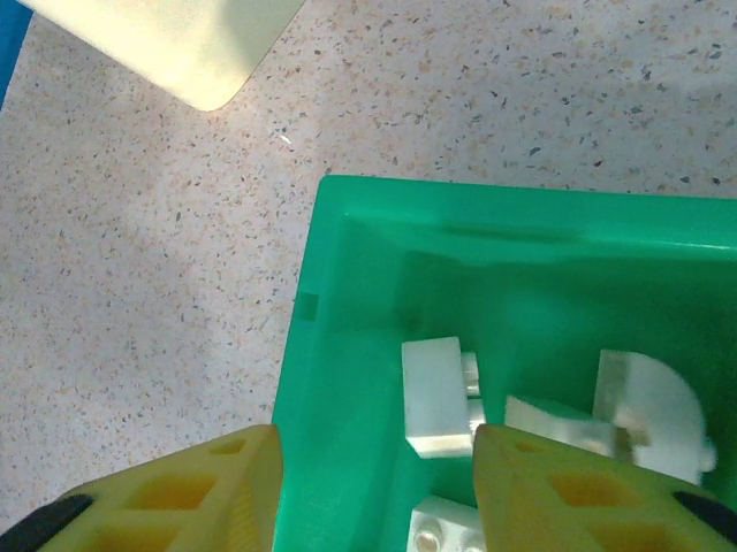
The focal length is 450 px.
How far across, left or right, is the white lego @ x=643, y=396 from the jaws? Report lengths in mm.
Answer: right by 78 millimeters
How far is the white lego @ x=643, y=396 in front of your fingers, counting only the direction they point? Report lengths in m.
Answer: 0.034 meters
